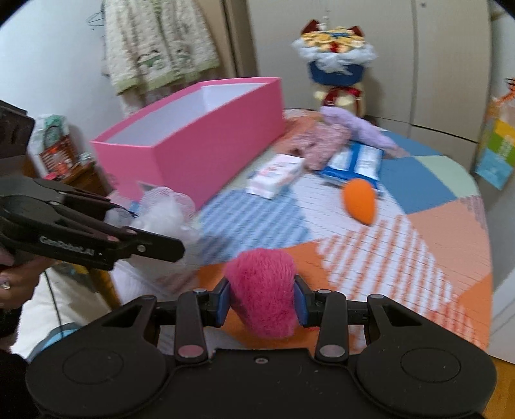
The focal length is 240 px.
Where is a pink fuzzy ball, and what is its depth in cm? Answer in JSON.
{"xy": [262, 297], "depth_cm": 12.8}
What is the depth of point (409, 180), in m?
0.301
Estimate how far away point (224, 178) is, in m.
0.332
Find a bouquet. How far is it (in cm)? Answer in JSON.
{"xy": [335, 61], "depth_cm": 57.5}
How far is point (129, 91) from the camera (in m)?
0.839
